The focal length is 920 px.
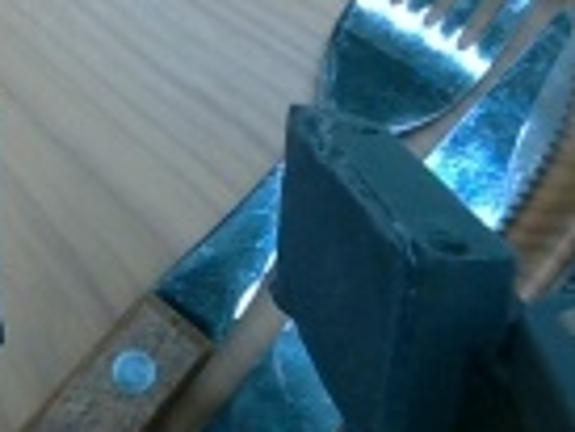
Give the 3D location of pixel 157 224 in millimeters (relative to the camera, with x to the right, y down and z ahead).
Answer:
(-20, 1, 143)

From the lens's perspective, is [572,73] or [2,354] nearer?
[2,354]

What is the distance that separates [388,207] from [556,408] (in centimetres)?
2.2

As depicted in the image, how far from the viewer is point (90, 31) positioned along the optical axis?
0.15 meters

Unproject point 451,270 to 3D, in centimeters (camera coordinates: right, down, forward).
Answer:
(1.2, 0.4, 7.7)

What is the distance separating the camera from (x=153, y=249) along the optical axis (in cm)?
14.2

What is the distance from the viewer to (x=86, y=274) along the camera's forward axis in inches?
5.48

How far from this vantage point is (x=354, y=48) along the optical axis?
15.4 centimetres

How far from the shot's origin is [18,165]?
0.14m

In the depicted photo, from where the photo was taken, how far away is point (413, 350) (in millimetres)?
79

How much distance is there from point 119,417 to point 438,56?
0.08m

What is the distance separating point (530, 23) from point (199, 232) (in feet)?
0.21

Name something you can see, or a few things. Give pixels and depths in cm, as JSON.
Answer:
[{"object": "knife", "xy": [522, 123], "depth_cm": 15.2}]

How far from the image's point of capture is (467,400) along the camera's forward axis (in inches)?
3.20

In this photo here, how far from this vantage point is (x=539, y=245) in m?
0.14

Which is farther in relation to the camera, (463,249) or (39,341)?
(39,341)

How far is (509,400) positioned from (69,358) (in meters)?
0.08
